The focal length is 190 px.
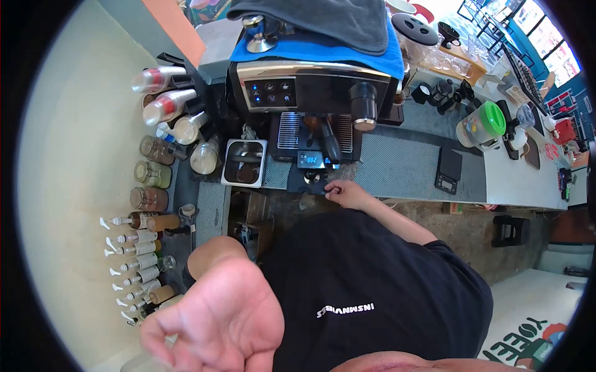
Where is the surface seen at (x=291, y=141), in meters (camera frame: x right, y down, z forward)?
(-0.065, -0.144, 0.624)

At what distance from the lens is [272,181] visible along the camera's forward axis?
2.433 feet

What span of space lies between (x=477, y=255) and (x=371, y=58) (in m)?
2.015

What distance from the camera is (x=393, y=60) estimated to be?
0.243 metres

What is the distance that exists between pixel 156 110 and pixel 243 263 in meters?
0.442

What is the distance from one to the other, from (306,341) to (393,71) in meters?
0.386

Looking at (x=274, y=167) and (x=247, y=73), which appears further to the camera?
(x=274, y=167)

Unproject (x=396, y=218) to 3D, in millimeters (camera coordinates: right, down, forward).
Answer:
(224, 88, 459)

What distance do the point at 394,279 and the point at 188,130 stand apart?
2.230 ft

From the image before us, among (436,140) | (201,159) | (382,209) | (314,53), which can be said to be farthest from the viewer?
(436,140)

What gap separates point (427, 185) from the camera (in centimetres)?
71.3

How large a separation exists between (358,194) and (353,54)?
0.374 metres

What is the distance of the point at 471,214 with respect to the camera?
4.849 ft

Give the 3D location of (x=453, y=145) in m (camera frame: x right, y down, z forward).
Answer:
(0.686, -0.188, 0.716)

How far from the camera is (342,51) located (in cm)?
25.3

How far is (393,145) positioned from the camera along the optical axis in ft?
2.390

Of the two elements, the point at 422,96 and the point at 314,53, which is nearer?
the point at 314,53

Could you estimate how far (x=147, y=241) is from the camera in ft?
1.990

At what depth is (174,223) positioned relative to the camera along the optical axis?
648 millimetres

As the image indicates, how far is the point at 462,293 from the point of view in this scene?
15.8 centimetres

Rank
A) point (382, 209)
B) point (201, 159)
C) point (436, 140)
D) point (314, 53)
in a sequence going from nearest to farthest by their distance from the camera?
point (314, 53)
point (382, 209)
point (201, 159)
point (436, 140)

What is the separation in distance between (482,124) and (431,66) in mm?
333

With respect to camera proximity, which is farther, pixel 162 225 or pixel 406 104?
pixel 406 104
